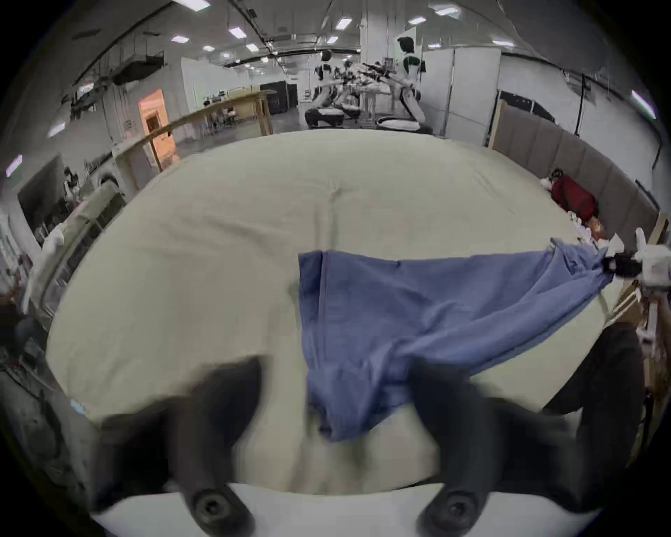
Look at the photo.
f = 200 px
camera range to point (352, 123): 3236 millimeters
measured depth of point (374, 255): 240 millimeters
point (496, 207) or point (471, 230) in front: Point (471, 230)
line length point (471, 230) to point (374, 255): 187 millimeters
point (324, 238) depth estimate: 264 millimeters
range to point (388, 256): 239 millimeters
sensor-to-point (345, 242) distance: 257 millimeters
